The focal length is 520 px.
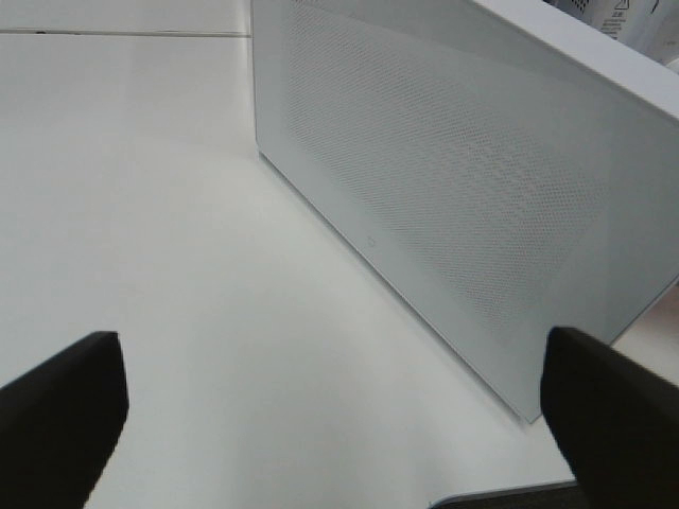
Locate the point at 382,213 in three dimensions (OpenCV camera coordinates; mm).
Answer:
(34, -13, 393)

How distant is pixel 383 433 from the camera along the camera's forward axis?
365 millimetres

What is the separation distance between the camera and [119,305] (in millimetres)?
410

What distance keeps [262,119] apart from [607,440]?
42.7cm

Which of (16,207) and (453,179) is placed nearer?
(453,179)

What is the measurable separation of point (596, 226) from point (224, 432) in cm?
26.5

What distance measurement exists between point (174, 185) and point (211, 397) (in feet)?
0.695

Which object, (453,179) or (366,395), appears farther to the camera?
(366,395)

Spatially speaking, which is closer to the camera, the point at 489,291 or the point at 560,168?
the point at 560,168

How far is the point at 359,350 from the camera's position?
1.322 ft

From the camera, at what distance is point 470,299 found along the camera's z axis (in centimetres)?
35.4

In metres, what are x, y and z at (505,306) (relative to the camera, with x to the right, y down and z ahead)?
(0.105, 0.047, 0.328)

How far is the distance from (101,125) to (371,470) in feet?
1.370

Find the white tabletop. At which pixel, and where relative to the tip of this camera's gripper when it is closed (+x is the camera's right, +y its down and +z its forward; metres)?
(158, 212), offset (-0.160, -0.049, 0.350)

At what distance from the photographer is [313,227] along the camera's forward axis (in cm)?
47.5

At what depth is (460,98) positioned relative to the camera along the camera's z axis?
28.2 centimetres

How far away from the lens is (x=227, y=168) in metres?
0.513

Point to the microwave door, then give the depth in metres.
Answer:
(456, 180), 0.313 metres

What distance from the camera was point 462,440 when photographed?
367 millimetres
